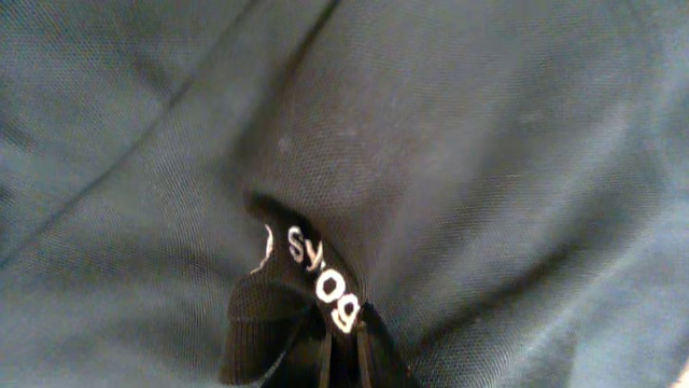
<question>Does the surface at column 19, row 235 lie beyond 200 mm of the camera?
A) No
B) Yes</question>
<answer>A</answer>
<question>Is the surface at column 554, row 359 farther from the camera than the surface at column 227, row 37, or is it the other way around?
A) the surface at column 227, row 37
B) the surface at column 554, row 359</question>
<answer>B</answer>
<question>Range to the surface at column 301, row 254?
A) 64 mm
B) 106 mm</question>
<answer>B</answer>
<question>What's the range from the camera to the surface at column 373, row 184?
A) 504 mm
B) 240 mm
C) 1058 mm
D) 115 mm</question>
<answer>D</answer>
<question>From this vantage point, how far off is the surface at column 146, row 251?
A) 32 mm
B) 17 mm
C) 114 mm
D) 61 mm</question>
<answer>C</answer>
<question>please estimate depth for the surface at column 402, row 57
A) 52 mm
B) 11 mm
C) 24 mm
D) 110 mm</question>
<answer>D</answer>
<question>What's the length of the vector from the surface at column 19, row 235 to the surface at column 227, row 37?
A) 48 mm
B) 301 mm
C) 164 mm
D) 89 mm</question>
<answer>D</answer>
